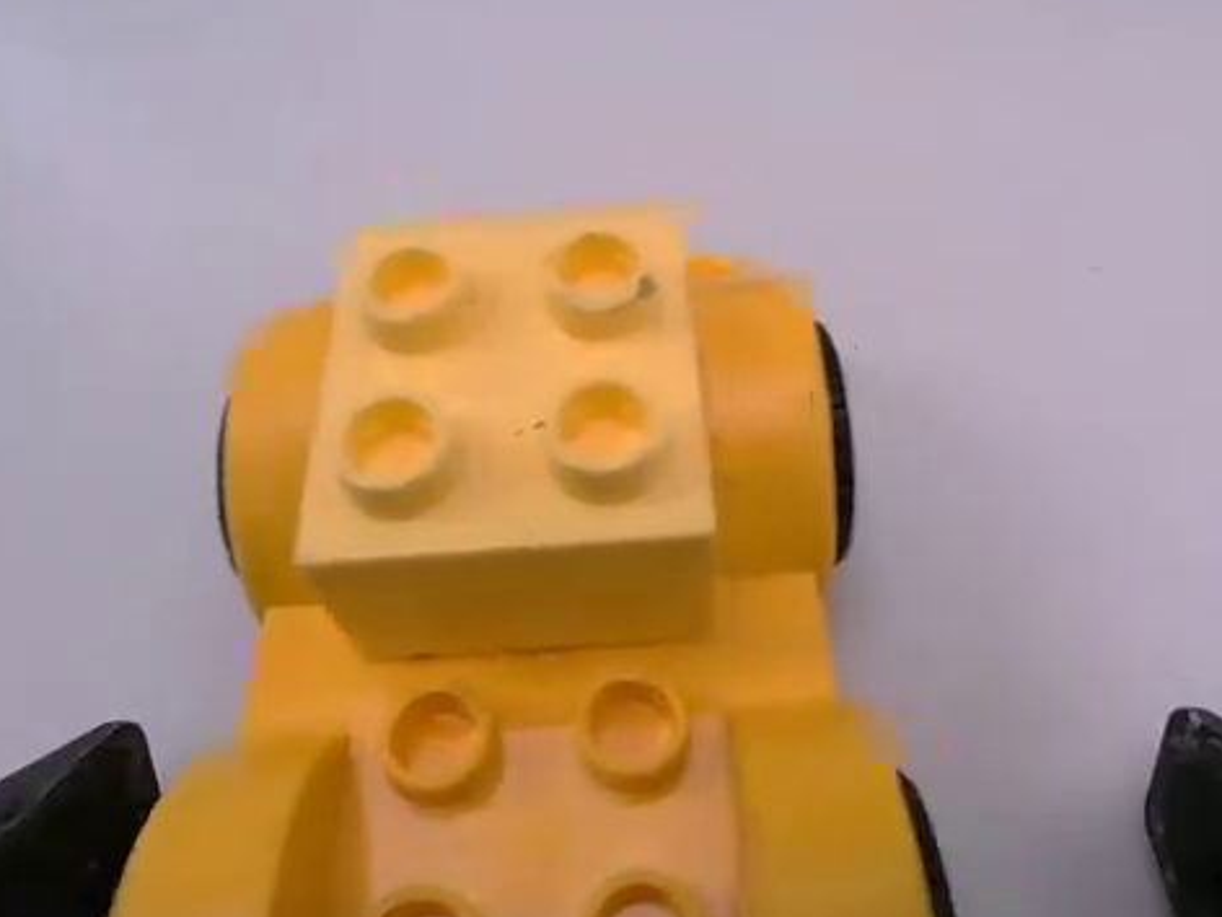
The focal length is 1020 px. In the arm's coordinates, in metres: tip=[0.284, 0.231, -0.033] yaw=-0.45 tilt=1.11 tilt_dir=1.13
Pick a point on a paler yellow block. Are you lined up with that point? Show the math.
Paler yellow block: at (503, 420)
Going straight down, the gripper lands at: (657, 775)
Offset right in the picture: about -0.011 m
Offset up in the picture: about 0.019 m
Picture right, in the arm's axes = (cos(yaw), sin(yaw)) = (cos(-0.45), sin(-0.45)) = (0.900, -0.435)
Picture up, in the arm's axes = (-sin(yaw), cos(yaw)) = (0.435, 0.900)
Move = offset right * picture right + offset up * picture up = -0.011 * (0.900, -0.435) + 0.019 * (0.435, 0.900) = (-0.002, 0.022) m
New position = tip + move = (0.284, 0.231) + (-0.002, 0.022) = (0.282, 0.253) m
Distance to move = sqrt((-0.002)^2 + 0.022^2) = 0.022 m
Lined up (within 0.02 m)? 0.022 >= 0.02, so no
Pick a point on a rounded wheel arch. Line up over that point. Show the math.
Rounded wheel arch: at (218, 884)
Going straight down, the gripper lands at: (657, 775)
Offset right in the picture: about -0.030 m
Offset up in the picture: about -0.013 m
Picture right, in the arm's axes = (cos(yaw), sin(yaw)) = (cos(-0.45), sin(-0.45)) = (0.900, -0.435)
Picture up, in the arm's axes = (-sin(yaw), cos(yaw)) = (0.435, 0.900)
Move = offset right * picture right + offset up * picture up = -0.030 * (0.900, -0.435) + (-0.013) * (0.435, 0.900) = (-0.033, 0.001) m
New position = tip + move = (0.284, 0.231) + (-0.033, 0.001) = (0.251, 0.232) m
Distance to move = sqrt((-0.033)^2 + 0.001^2) = 0.033 m
Lined up before moving (within 0.02 m)? 0.033 >= 0.02, so no
